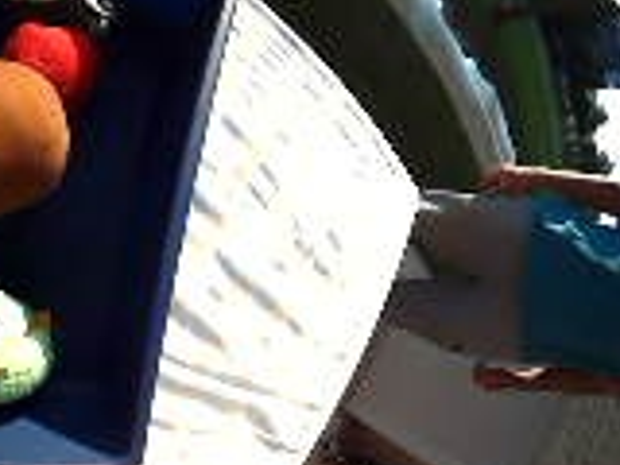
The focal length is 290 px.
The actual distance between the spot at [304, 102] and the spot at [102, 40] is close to 23.7 cm.
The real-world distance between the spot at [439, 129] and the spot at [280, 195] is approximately 238.8 cm.
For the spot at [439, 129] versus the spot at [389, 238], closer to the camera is the spot at [389, 238].
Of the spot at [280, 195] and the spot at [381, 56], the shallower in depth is the spot at [280, 195].
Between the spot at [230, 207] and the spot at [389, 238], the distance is 30.2 cm.
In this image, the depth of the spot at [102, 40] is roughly 15.8 cm.
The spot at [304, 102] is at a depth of 35.0 cm.
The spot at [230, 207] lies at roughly 28.6 cm from the camera.
